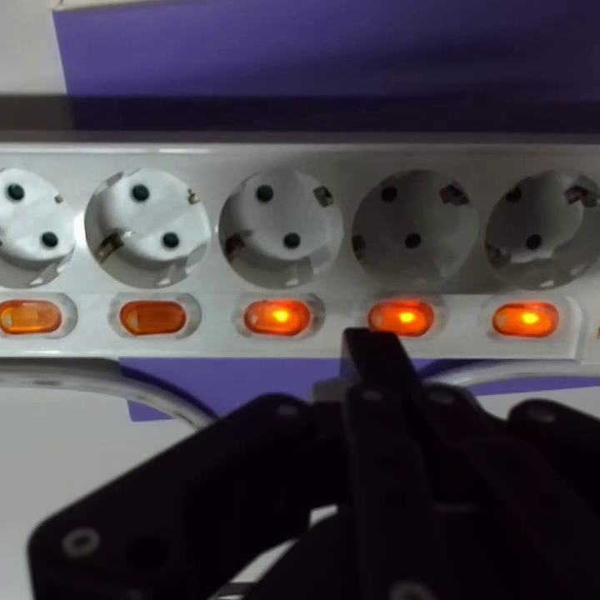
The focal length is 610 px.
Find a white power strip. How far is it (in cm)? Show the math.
Pixel: (462, 227)
Opposite edges: (281, 356), (284, 142)
Size in the image = √((284 − 281)² + (356 − 142)²) = 214 px
True size ≈ 7.3 cm
Distance = focal length × true size ÷ size in the image = 610 × 7.3 ÷ 214 = 20.8 cm
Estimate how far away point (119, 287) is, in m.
0.200
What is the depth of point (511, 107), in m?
0.217
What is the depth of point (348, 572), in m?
0.082
